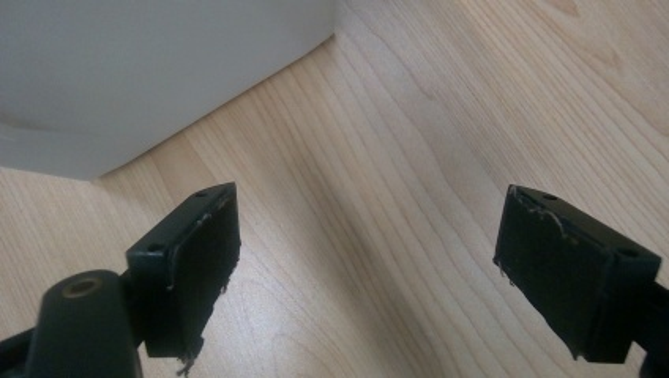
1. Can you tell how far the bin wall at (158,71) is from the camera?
12.4 cm.
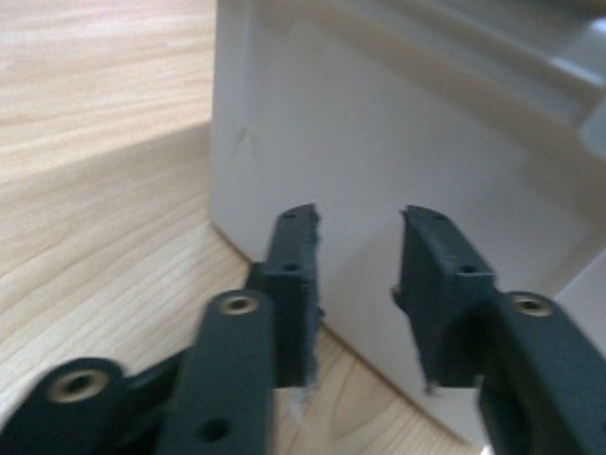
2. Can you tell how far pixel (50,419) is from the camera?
5.4 cm.
